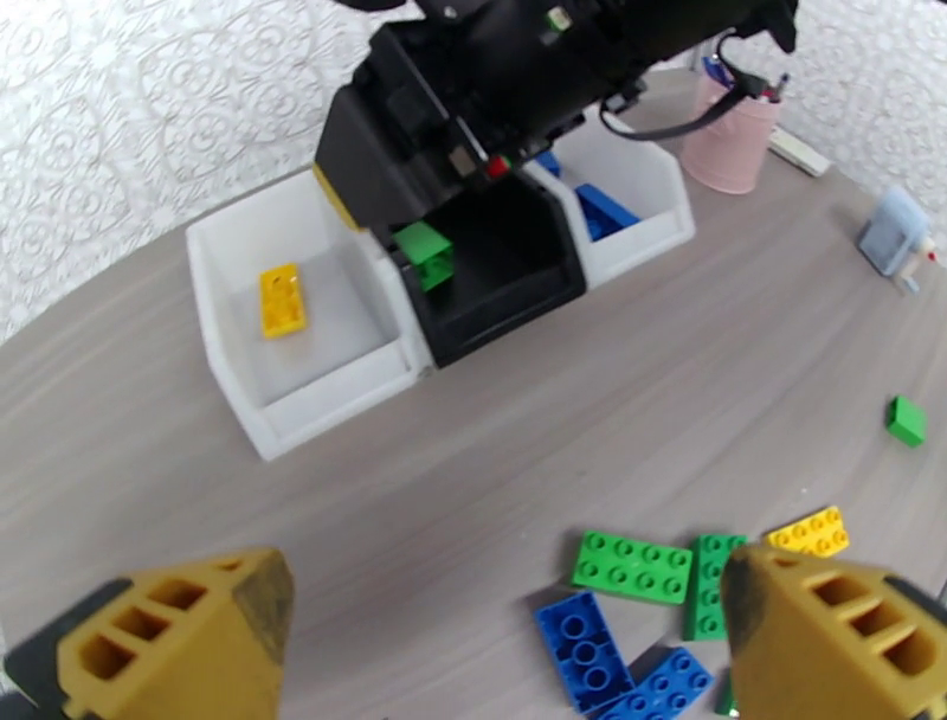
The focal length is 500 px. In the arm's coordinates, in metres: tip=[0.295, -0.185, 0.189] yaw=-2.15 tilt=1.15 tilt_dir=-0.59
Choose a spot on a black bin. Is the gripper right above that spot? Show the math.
Black bin: at (510, 313)
Spot straight below the gripper: (491, 641)
Offset right in the picture ≈ 0.011 m
Offset up in the picture ≈ 0.195 m
Picture right, in the arm's axes = (cos(yaw), sin(yaw)) = (cos(-2.15), sin(-2.15)) = (-0.547, -0.837)
Picture up, in the arm's axes = (-sin(yaw), cos(yaw)) = (0.837, -0.547)
Move = offset right × picture right + offset up × picture up = 0.011 × (-0.547, -0.837) + 0.195 × (0.837, -0.547) = (0.157, -0.116) m
New position = tip + move = (0.295, -0.185) + (0.157, -0.116) = (0.452, -0.301) m
Distance to move = √(0.157² + (-0.116)²) = 0.195 m
Lined up (within 0.02 m)? 0.195 ≥ 0.02, so no
